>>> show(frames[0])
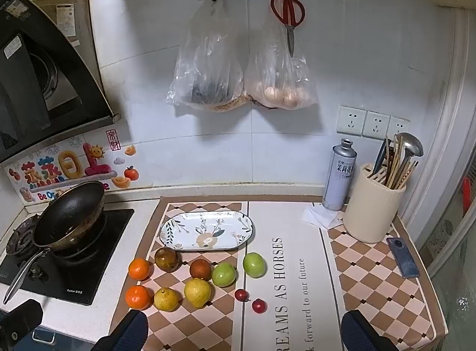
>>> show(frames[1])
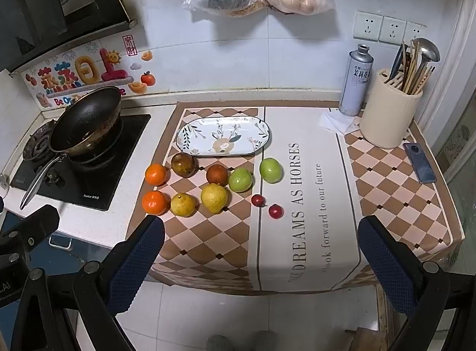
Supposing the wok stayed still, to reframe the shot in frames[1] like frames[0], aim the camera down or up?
up
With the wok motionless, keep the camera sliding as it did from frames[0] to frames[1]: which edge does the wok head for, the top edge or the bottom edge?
the top edge
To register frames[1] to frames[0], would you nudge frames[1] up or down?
down
